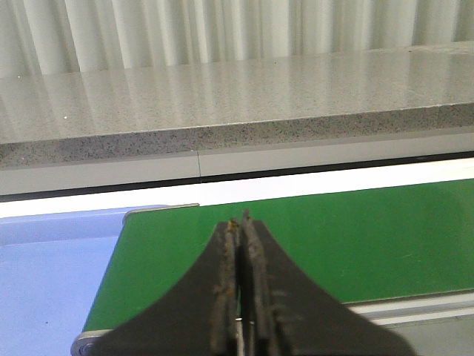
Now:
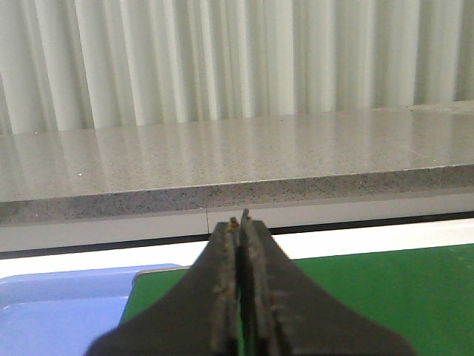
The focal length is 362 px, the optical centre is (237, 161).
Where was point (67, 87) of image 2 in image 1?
[48, 27]
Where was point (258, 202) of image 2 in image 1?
[250, 144]
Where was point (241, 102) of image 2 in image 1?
[232, 43]
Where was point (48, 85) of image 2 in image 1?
[27, 25]
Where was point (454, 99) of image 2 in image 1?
[453, 40]
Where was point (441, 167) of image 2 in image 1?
[438, 106]
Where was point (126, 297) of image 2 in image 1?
[116, 237]
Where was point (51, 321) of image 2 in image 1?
[43, 260]
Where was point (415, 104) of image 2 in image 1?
[413, 44]
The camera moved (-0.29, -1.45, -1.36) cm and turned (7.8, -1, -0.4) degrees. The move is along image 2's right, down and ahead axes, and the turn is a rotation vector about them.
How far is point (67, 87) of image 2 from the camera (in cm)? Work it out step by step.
Same point in image 1: (48, 27)
Lens distortion: small
Without the rotation = (48, 27) rotated by (-7.8, 1, 0.4) degrees = (64, 80)
Disparity in y = 80 - 87 = -7 px, too small to triangulate
Depth ≈ 104.2 cm
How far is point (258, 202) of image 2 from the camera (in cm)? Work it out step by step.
Same point in image 1: (250, 144)
Lens distortion: small
Without the rotation = (250, 144) rotated by (-7.8, 1, 0.4) degrees = (256, 194)
Disparity in y = 194 - 202 = -8 px, too small to triangulate
Depth ≈ 56.8 cm
